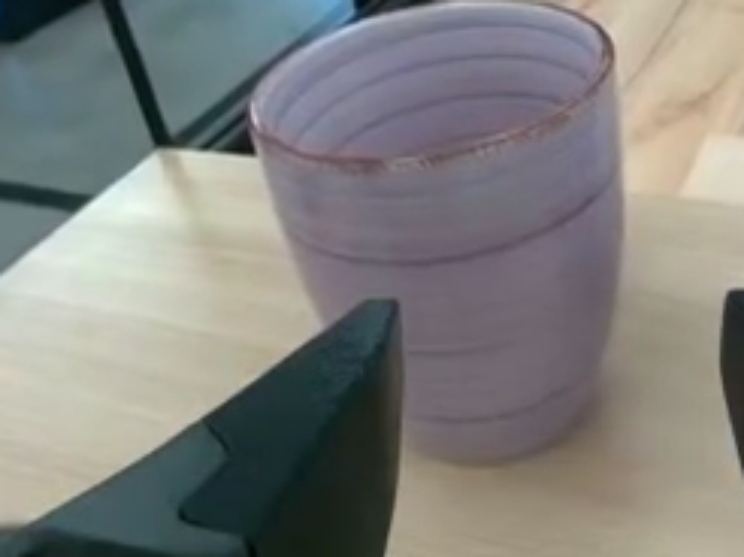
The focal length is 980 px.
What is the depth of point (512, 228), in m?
0.211
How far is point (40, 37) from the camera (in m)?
3.310
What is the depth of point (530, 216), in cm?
21.1
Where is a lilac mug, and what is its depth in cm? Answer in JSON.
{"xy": [440, 219], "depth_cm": 20.5}
